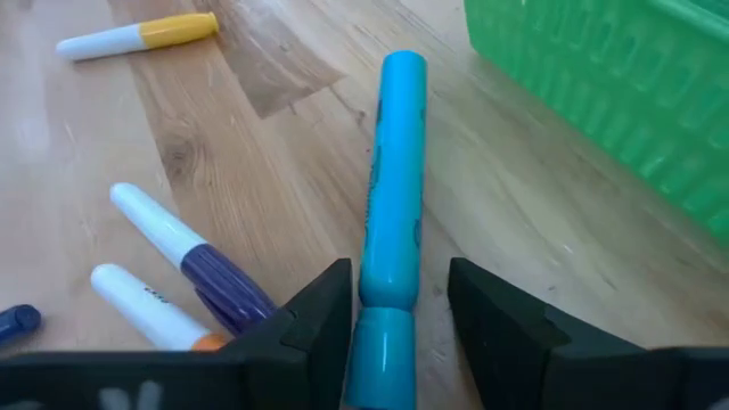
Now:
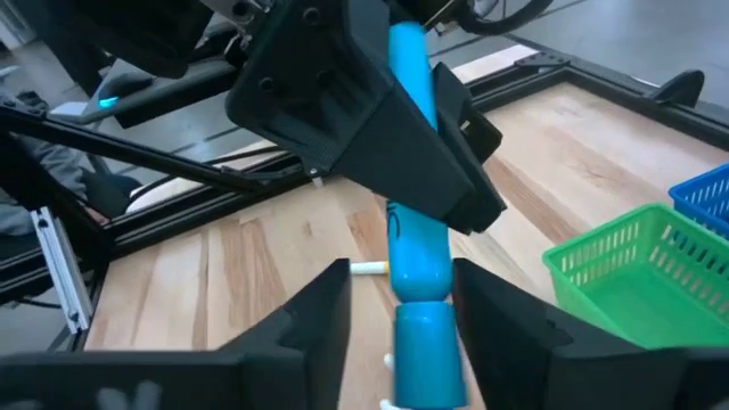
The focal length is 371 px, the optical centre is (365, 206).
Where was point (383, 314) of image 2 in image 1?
[136, 118]
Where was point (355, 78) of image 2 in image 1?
moved
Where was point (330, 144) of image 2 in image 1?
moved
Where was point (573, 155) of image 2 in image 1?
out of view
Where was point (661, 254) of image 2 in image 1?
out of view
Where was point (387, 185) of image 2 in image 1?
moved
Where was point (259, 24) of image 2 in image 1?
moved
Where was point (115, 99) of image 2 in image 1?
out of view
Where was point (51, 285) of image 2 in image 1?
out of view
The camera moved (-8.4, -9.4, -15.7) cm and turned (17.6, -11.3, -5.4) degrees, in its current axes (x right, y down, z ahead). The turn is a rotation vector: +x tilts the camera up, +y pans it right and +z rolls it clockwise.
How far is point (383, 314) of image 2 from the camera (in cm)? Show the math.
In image 1: (136, 118)
Lens distortion: small
With the camera's turn undone = (136, 118) rotated by (-17.6, 11.3, 5.4) degrees = (235, 221)
Shift in x = 235 − 383 = -148 px
Pixels from centre = 235 − 365 = -130 px
Depth = (focal length × move right − pixels from centre × move ahead) / shift = (371 × (-8.4) − (-130) × (-15.7)) / (-148) = (-3116.4 − 2041) / (-148) = -5157.4 / (-148) = 34.8 cm
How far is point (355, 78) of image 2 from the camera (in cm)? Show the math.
In image 1: it moved, so can't triangulate
Depth ≈ 10.7 cm
